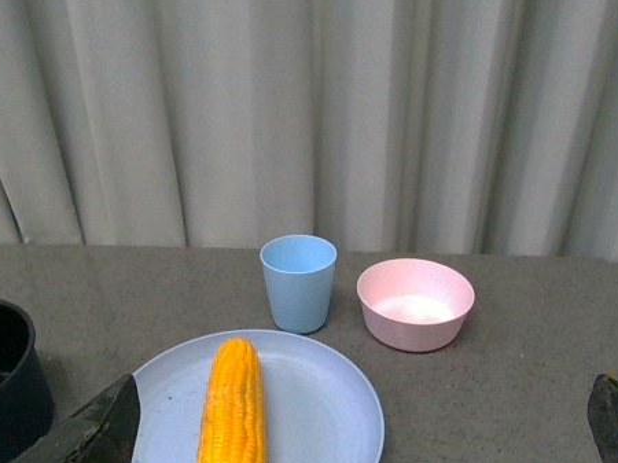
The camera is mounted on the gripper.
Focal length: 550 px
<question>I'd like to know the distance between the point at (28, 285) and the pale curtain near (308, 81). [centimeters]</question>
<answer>My estimate is 41.6 centimeters.</answer>
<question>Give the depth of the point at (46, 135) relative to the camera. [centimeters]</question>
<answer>Its depth is about 67.9 centimeters.</answer>
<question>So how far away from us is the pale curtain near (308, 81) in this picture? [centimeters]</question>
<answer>65.2 centimeters from the camera.</answer>
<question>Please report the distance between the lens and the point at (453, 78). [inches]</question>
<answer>25.8 inches, roughly.</answer>
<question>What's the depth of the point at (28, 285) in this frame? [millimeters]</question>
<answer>Somewhere near 658 millimeters.</answer>
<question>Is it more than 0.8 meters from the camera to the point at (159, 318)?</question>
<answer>no</answer>
